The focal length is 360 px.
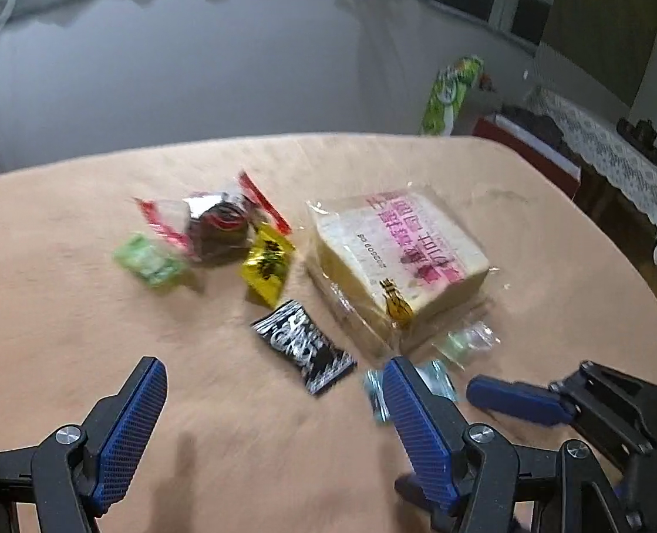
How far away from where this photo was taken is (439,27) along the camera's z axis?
762 millimetres

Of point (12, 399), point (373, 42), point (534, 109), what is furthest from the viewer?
point (534, 109)

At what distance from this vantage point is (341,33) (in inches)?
26.68

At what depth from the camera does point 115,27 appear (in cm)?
45.5

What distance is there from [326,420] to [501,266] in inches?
7.71

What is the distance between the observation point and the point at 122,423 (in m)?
0.072

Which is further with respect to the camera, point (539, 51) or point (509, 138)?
point (539, 51)

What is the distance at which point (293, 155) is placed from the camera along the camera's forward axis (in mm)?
318

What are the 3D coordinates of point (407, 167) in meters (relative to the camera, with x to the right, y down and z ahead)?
(0.082, -0.100, 0.352)

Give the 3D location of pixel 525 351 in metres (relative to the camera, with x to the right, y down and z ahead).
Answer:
(0.133, 0.055, 0.211)

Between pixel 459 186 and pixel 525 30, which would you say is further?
pixel 525 30

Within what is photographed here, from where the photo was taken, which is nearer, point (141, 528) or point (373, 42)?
point (141, 528)

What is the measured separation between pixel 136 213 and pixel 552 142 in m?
1.179

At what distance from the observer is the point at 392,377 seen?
11.1cm

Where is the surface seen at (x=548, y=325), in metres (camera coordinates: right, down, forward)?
(0.168, 0.043, 0.234)

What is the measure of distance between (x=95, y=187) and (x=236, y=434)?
0.214 m

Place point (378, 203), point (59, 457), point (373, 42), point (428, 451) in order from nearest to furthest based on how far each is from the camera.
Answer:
point (59, 457) < point (428, 451) < point (378, 203) < point (373, 42)

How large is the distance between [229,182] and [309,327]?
147 millimetres

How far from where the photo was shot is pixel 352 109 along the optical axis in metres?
0.838

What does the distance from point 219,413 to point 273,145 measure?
0.840 feet

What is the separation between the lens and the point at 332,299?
0.198 metres

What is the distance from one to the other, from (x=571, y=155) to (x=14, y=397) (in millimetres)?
1369

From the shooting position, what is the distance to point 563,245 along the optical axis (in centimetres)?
32.4
